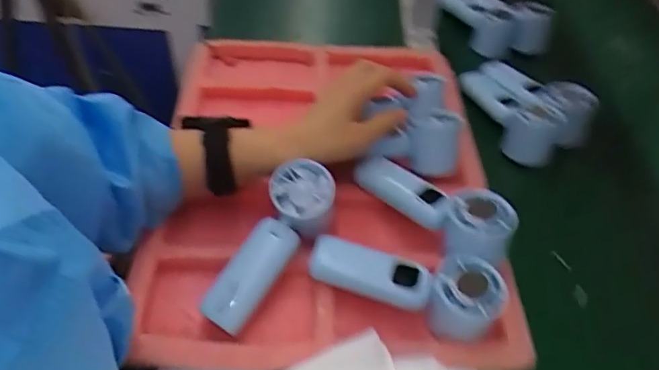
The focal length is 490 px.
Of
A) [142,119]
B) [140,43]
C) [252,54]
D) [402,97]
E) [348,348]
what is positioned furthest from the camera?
[140,43]

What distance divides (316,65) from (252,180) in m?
0.23

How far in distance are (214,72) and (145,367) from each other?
0.40m

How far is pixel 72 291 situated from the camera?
9.59 inches

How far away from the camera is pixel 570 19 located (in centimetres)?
72.9

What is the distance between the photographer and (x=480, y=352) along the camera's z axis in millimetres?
381

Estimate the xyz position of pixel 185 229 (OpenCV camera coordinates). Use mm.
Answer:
(-138, 42, 463)

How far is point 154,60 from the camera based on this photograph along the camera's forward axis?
82.6 cm

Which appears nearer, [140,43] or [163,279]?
[163,279]

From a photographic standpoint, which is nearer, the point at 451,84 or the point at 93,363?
the point at 93,363

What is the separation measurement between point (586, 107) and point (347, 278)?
335mm

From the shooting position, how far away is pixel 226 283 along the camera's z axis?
38.5cm

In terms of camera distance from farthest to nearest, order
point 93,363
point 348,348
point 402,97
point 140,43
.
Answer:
point 140,43 → point 402,97 → point 348,348 → point 93,363

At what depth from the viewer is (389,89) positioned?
1.568ft

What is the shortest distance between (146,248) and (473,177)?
0.33m

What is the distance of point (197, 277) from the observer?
428mm

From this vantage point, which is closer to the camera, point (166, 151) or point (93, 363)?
point (93, 363)

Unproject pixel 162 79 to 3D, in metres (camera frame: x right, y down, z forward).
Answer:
(-0.295, -0.186, 0.853)

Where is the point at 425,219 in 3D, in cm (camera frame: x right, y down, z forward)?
(8.6, 3.1, 43.8)

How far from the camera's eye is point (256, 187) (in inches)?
18.11

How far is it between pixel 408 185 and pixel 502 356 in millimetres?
161

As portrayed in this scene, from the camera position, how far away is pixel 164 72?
843 mm

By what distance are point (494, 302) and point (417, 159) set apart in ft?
0.56
